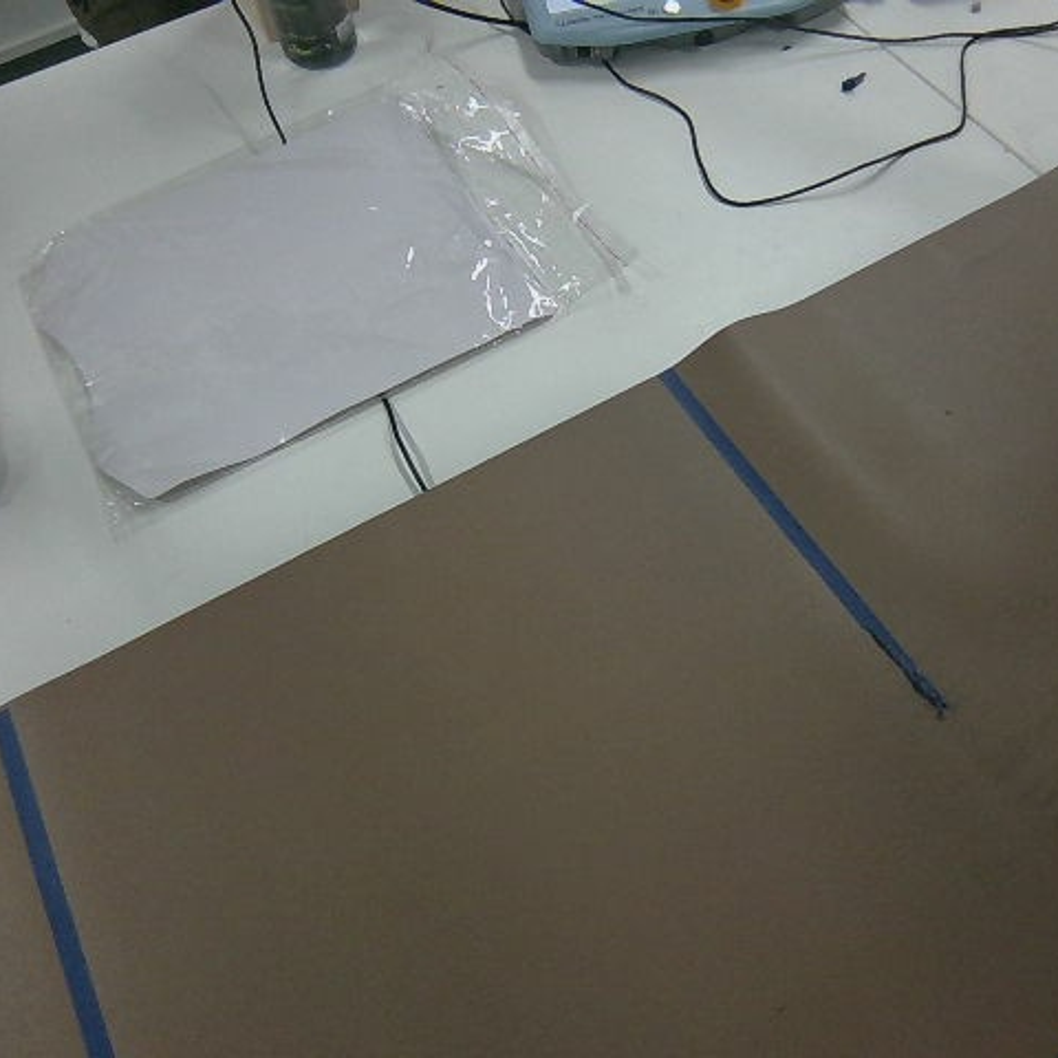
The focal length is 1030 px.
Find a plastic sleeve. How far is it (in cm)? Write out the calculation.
Pixel: (300, 289)
Opposite edges: (75, 382), (547, 158)
Size in pixels = sqrt((547 - 75)**2 + (382 - 158)**2) = 522 px
Physical size ~ 41.0 cm
Distance = focal length * physical size / size in pixels = 1030 * 41.0 / 522 = 80.9 cm
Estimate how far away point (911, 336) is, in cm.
61.9
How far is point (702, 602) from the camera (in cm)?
53.5
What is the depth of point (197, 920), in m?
0.47
